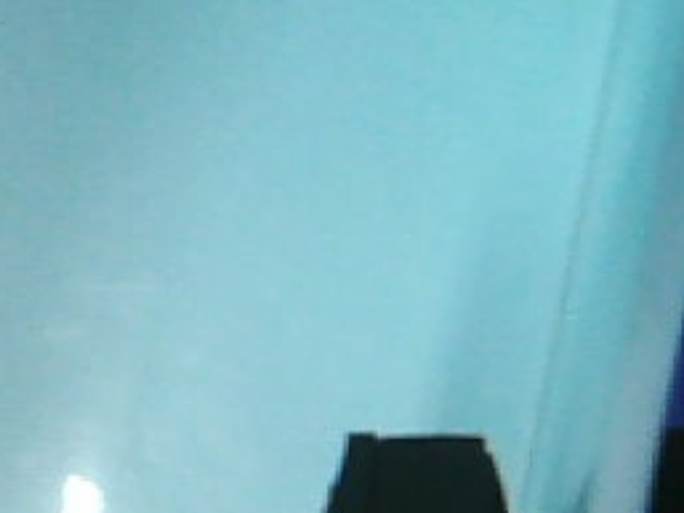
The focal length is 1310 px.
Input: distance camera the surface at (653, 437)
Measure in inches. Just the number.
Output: 3.7
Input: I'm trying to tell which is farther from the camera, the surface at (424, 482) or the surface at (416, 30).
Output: surface at (416, 30)
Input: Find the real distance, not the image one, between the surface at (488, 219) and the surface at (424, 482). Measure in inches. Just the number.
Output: 4.2
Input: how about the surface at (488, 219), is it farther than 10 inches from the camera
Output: No
